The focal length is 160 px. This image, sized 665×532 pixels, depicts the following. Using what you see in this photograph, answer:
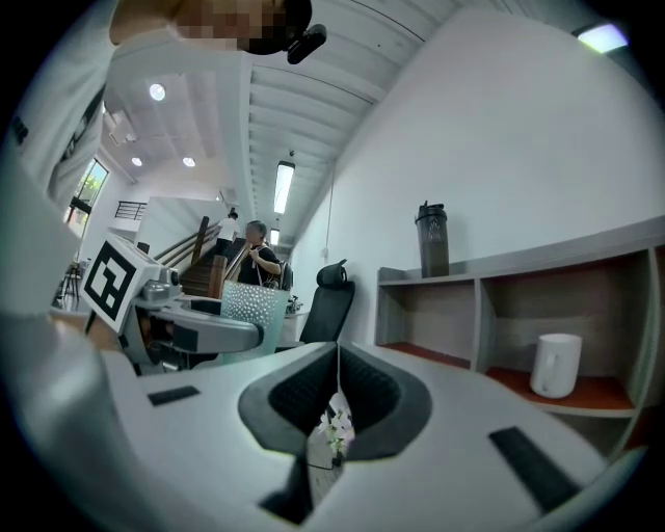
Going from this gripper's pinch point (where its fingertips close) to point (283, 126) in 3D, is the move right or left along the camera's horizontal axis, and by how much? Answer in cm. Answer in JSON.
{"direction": "left", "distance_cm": 55.9}

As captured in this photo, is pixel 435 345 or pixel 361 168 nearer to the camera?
pixel 435 345

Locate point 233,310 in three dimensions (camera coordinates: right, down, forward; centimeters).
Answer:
(-10.8, 4.7, 14.4)

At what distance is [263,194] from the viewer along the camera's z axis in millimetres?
2533

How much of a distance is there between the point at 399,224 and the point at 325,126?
1483 millimetres

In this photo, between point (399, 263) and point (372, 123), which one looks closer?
point (399, 263)

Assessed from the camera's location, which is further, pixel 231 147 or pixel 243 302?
pixel 231 147

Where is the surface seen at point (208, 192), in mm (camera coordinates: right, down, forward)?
(-4270, -2422, 4107)

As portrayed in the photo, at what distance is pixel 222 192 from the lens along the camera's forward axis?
4455 mm

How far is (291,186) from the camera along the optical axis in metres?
2.303

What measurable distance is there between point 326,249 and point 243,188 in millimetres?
1710

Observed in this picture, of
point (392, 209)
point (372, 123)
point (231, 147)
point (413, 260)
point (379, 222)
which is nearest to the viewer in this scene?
point (413, 260)

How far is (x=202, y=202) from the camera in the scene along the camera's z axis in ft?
10.517

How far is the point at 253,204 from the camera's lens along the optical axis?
103.33 inches

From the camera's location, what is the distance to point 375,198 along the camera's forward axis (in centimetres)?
83.5

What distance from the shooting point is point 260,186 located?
7.587 ft

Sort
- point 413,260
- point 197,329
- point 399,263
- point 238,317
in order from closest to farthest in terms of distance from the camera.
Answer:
point 197,329 < point 238,317 < point 413,260 < point 399,263

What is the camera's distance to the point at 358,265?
2.991 ft

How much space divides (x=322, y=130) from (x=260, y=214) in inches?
96.79

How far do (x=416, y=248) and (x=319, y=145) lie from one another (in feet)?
5.698

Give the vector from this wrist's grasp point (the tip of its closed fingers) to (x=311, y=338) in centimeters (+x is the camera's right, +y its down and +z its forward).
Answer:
(-15.7, 41.8, 84.9)

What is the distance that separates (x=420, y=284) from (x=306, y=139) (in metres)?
1.909

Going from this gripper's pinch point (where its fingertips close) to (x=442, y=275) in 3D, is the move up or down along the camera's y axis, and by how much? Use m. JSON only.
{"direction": "up", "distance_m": 0.027}

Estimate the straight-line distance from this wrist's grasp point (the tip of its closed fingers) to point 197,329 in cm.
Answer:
10.0

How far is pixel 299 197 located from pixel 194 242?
3.095 metres

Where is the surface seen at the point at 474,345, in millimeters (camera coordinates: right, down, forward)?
(249, 145, 212)

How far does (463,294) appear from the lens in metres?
0.355
